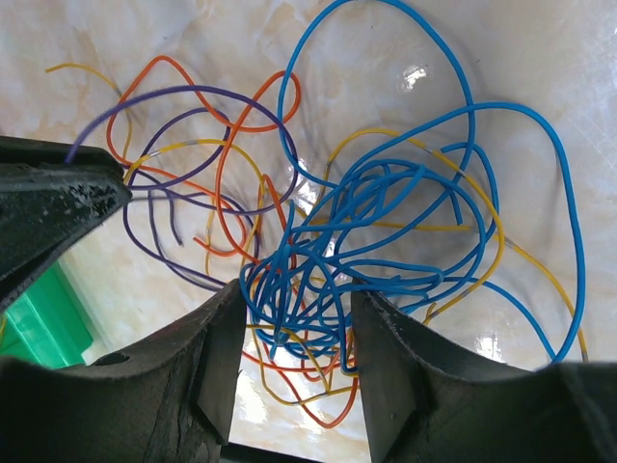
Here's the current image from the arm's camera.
Is the green plastic bin at x=45, y=332 beyond where the jaws end up after a 9 centimeters advance along their pointing direction? True or false? false
How far sideways must you move the gripper to be aligned with the green plastic bin at x=45, y=332? Tell me briefly. Looks like 19.1 centimeters left.
